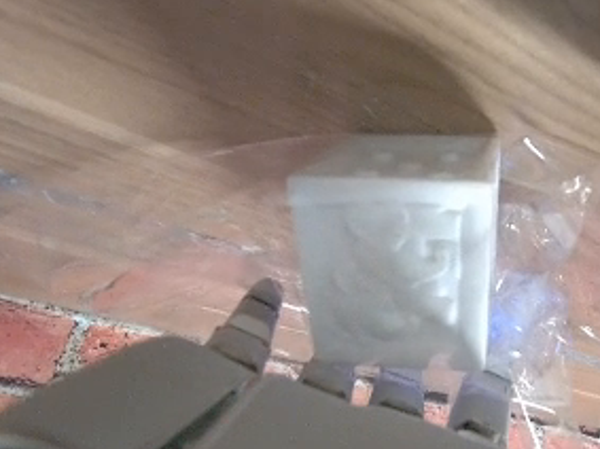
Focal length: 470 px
**Question:** What is the depth value of the spot at (543, 11)? Report lengths in centimetres. No need to be exact.
**Answer:** Looks like 12 centimeters.

**Question:** What's the z-distance of the spot at (316, 7) from the camera? Report lengths in centimetres. No need to be exact.
**Answer:** It's 14 centimeters away.

**Question:** How far from the camera would you say the spot at (473, 54) is? Report lengths in centimetres. No need to be exact.
**Answer:** It's roughly 14 centimeters from the lens.

